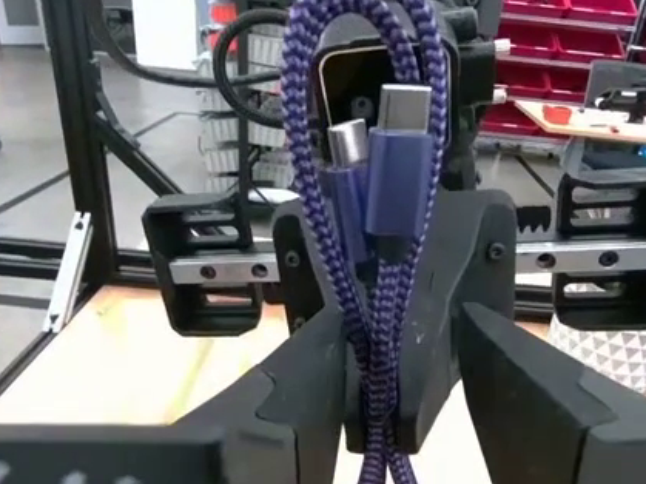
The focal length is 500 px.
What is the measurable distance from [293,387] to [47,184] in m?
3.611

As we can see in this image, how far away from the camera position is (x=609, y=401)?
61mm

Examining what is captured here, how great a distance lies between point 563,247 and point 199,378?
18.03 inches

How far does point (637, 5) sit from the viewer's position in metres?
3.773

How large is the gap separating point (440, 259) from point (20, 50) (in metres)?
7.002

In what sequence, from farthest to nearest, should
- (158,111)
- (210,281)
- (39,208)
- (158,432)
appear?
1. (158,111)
2. (39,208)
3. (210,281)
4. (158,432)

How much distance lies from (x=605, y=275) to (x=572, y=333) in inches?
17.13

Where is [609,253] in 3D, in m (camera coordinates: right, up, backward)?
(0.099, -0.004, -0.166)

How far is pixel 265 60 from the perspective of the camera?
8.448ft

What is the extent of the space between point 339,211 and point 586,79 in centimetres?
445.6

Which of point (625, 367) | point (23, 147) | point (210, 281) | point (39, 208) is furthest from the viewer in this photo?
point (23, 147)

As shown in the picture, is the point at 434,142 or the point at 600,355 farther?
the point at 600,355

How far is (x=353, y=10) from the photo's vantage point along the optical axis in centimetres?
8.3

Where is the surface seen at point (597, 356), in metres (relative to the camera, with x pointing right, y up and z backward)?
(0.303, -0.127, -0.532)

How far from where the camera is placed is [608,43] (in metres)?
3.726

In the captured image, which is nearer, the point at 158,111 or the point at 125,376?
the point at 125,376

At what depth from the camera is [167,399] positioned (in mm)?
515

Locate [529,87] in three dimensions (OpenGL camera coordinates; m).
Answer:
(1.671, 1.251, -3.907)

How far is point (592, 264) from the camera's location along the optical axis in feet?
0.542

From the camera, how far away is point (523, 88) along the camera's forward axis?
153.96 inches

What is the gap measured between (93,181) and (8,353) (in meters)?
0.236

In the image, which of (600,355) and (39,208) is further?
(39,208)

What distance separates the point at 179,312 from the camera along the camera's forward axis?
20.1 cm
